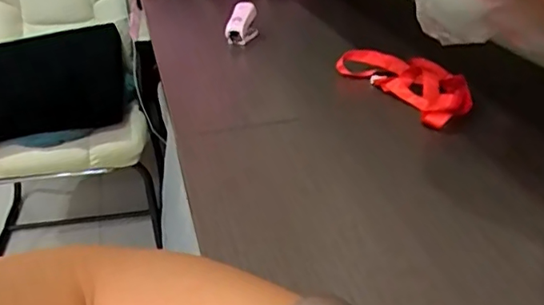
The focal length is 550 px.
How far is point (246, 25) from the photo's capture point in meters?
0.712

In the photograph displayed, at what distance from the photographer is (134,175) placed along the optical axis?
2202 millimetres

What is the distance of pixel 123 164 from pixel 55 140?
0.586 ft

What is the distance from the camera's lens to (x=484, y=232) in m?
0.352

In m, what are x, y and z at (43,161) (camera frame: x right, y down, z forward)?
(-0.557, 0.022, 1.339)

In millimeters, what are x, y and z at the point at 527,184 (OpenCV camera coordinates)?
(185, 23, 398)

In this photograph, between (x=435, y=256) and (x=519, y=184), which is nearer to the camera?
(x=435, y=256)

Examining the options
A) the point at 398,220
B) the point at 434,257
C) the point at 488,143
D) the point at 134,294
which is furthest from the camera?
the point at 488,143

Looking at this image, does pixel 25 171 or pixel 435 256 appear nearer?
pixel 435 256

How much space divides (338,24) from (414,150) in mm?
619

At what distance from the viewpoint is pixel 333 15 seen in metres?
1.012

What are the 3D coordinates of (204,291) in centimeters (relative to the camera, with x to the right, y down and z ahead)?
(-3.0, 6.2, 24.4)

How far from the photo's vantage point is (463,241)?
1.127 ft

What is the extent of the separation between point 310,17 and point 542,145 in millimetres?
650

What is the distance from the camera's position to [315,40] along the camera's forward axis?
1.066 meters

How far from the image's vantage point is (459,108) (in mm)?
495

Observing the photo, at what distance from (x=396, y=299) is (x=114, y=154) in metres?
1.213

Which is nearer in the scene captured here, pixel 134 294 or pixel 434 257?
pixel 134 294

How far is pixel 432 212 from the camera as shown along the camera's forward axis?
0.369 metres

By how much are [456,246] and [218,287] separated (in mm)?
168

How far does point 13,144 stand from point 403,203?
3.912 feet

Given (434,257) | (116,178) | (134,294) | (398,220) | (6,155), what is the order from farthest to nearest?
(116,178)
(6,155)
(398,220)
(434,257)
(134,294)

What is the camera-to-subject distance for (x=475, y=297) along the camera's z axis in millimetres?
303
